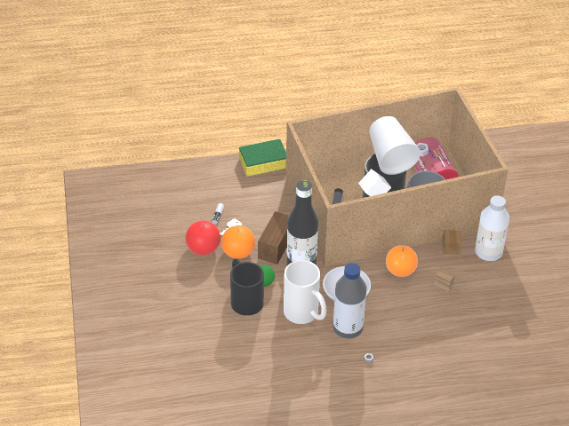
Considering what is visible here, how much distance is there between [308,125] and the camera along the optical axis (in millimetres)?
2817

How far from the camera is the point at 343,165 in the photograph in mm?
2935

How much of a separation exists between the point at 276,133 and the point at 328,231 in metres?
1.33

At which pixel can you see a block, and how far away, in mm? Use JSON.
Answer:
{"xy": [274, 239], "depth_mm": 2733}

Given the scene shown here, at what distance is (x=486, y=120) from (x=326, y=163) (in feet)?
4.05

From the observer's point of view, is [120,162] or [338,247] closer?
[338,247]

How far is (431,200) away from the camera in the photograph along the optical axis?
2708 mm

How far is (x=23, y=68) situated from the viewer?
13.645 feet

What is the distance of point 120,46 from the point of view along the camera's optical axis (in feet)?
13.91

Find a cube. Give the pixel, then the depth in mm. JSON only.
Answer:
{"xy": [452, 241], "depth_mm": 2759}

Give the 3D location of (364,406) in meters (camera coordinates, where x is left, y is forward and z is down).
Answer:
(-0.147, 2.516, 0.359)

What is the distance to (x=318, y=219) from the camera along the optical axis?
271.6cm

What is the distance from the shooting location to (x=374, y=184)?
2.72 metres

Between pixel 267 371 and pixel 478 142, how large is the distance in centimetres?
66.8

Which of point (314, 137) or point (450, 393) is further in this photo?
point (314, 137)

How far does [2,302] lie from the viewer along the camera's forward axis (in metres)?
3.52

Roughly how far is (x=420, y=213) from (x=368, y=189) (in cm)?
11.6

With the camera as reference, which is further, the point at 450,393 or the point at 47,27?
the point at 47,27

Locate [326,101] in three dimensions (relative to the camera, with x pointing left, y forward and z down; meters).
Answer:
(-0.126, 4.074, -0.334)
